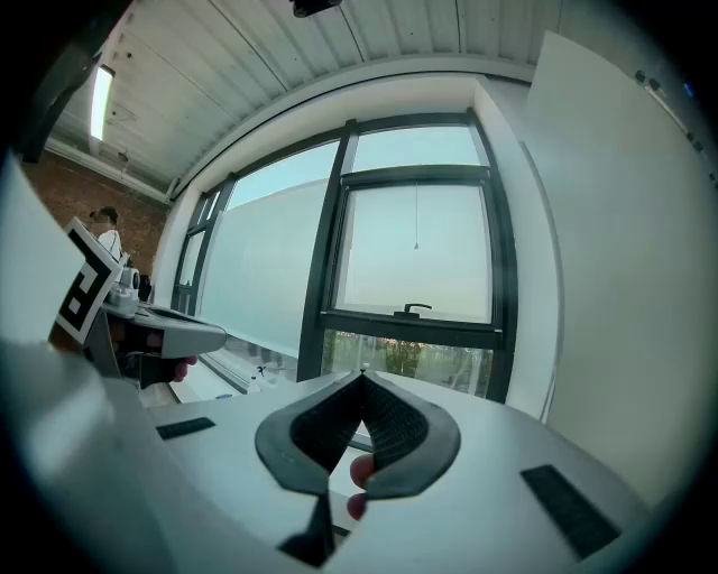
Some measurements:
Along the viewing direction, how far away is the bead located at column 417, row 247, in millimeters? The camera is 819 millimeters from the bead located at column 417, row 247.
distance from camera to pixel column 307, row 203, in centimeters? Around 108.4 centimeters.
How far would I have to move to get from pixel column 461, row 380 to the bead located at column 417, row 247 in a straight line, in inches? About 27.1 inches, straight-line.
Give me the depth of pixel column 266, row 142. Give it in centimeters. Estimated at 124.3 centimeters.
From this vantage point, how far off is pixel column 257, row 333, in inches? I'd say 41.9 inches.
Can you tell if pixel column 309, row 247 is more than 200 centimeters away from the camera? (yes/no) no
